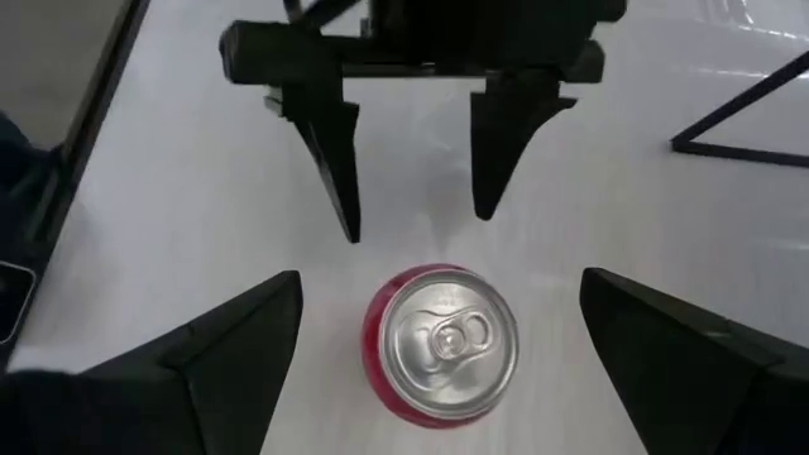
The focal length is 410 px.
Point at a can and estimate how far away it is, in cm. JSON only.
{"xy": [439, 326], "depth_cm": 15.4}
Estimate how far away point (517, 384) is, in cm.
27.2
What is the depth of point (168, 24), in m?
0.33
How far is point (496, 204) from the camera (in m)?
0.24
